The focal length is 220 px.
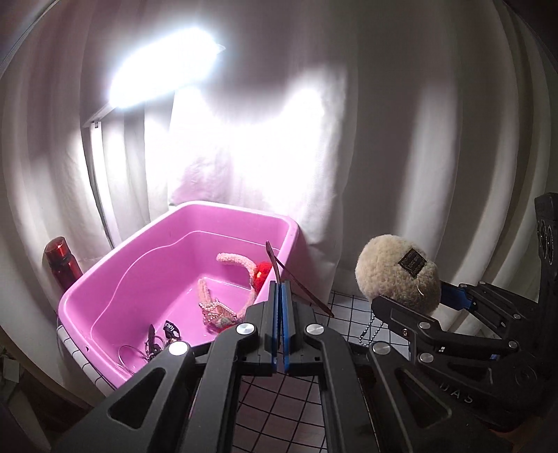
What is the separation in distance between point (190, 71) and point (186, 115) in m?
0.088

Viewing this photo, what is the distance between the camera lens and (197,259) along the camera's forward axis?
46.2cm

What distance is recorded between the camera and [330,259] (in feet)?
1.255

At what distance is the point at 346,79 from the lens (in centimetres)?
22.4

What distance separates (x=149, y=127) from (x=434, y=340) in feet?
1.819

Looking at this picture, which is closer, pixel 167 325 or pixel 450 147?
pixel 450 147

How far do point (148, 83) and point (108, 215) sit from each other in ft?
1.007

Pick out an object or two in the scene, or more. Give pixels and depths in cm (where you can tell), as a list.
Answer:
- red bottle (63, 261)
- pink tub (115, 279): 25.6 cm
- thin dark hair clip (270, 250)
- red pom (258, 274): 34.2 cm
- pole (100, 174): 33.1 cm

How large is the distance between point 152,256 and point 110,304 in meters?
0.123

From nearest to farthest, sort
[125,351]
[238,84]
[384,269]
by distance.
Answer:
[384,269]
[125,351]
[238,84]

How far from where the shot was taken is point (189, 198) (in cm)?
41.3

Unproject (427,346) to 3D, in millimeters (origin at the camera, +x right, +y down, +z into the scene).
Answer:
(75, 58, 78)

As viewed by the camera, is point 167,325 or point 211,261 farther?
point 211,261

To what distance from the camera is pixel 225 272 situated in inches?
18.39

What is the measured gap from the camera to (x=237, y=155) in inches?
15.80

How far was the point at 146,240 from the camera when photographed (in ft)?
1.051

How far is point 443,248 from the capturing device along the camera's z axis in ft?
1.105

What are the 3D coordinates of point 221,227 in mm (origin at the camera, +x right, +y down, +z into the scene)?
(-117, -12, 424)
